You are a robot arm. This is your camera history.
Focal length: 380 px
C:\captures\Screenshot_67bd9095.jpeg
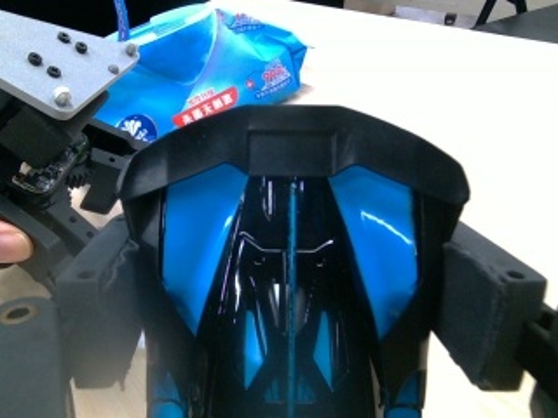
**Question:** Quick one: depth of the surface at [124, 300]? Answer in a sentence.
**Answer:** The z-distance from the camera to the surface at [124, 300] is 2.8 inches.

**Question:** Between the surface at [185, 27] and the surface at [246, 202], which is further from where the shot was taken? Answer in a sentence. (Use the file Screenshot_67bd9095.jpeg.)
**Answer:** Given the surface at [246, 202] and the surface at [185, 27], the farther one from the lens is the surface at [185, 27].

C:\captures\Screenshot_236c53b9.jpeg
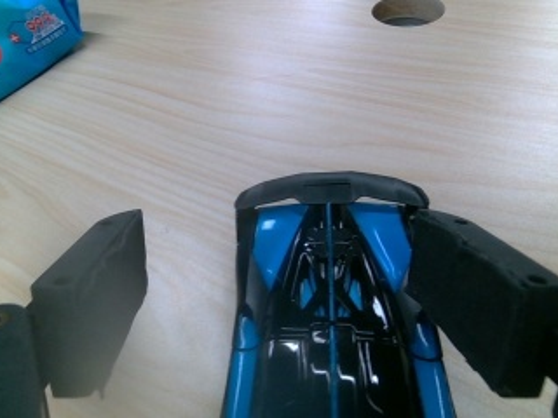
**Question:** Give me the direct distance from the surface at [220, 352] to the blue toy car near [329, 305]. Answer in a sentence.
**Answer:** The surface at [220, 352] and the blue toy car near [329, 305] are 2.0 inches apart.

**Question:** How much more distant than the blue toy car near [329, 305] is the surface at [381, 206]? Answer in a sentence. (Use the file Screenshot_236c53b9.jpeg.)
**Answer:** With the blue toy car near [329, 305] set to zero depth, the surface at [381, 206] sits at 0.8 inches.

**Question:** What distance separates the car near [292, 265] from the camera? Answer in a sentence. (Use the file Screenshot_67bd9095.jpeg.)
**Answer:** The image puts the car near [292, 265] at a depth of 3.1 inches.

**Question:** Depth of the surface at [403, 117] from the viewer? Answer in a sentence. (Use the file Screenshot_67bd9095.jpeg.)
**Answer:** Looking through the camera, the surface at [403, 117] is about 12.2 inches away.

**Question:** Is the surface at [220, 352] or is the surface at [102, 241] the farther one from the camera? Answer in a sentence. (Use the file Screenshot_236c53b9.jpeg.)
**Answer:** Seen from the camera, of the surface at [220, 352] and the surface at [102, 241] the further one is the surface at [220, 352].

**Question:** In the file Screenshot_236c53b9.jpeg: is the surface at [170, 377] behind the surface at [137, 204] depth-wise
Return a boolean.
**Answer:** false

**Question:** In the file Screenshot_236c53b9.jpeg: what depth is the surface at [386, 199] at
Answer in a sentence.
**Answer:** Along the camera's viewing axis, the surface at [386, 199] is 5.3 inches out.

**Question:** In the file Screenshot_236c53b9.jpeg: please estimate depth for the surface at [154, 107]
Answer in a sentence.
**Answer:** The depth at the surface at [154, 107] is 9.5 inches.

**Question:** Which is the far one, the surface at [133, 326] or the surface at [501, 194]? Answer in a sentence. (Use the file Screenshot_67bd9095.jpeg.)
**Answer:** Given the surface at [133, 326] and the surface at [501, 194], the farther one from the lens is the surface at [501, 194].

